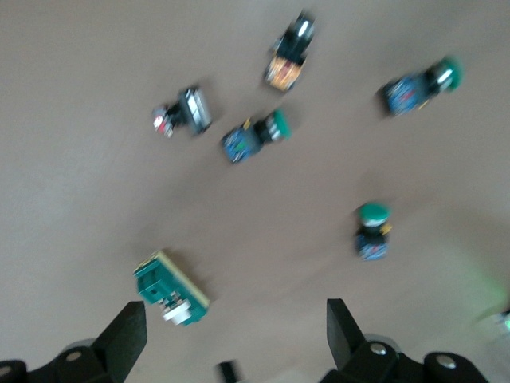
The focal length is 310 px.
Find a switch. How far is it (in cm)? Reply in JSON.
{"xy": [169, 290], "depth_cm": 42.5}
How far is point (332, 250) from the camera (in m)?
0.46
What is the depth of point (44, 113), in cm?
36.7
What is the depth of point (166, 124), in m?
0.36
